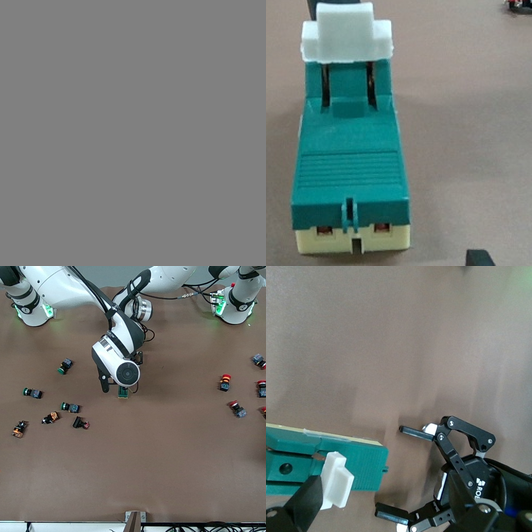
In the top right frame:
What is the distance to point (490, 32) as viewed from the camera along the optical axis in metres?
0.34

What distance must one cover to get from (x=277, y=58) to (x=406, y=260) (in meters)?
0.19

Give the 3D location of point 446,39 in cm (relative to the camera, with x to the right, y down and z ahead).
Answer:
(3.7, -7.3, 32.4)

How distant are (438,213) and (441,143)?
0.161 ft

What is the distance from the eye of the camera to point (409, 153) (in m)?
0.21

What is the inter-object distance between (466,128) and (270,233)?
118 mm

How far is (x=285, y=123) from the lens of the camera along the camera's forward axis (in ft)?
0.76

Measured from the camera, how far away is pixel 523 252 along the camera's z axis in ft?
0.54

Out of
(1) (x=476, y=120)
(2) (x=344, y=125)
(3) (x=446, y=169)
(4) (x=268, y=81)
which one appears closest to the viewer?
(2) (x=344, y=125)

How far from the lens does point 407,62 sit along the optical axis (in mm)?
293

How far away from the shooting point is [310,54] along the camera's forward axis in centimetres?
18.5

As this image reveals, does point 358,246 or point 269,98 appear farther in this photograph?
point 269,98

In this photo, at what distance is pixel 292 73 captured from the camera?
0.28 meters

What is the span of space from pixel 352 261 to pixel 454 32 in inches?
9.01

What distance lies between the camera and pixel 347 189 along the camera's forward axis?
0.15 meters

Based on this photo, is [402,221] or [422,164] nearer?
[402,221]

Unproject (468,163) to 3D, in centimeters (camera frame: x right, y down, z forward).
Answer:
(3.4, 1.5, 20.6)

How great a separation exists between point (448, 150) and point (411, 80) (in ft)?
0.24

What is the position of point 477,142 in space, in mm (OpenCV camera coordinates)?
(41, 5, 220)

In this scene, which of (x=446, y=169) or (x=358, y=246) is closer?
(x=358, y=246)

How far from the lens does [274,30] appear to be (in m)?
0.34

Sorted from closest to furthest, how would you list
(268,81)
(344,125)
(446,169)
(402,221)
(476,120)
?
(402,221), (344,125), (446,169), (476,120), (268,81)

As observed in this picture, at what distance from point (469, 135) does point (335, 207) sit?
0.338 ft
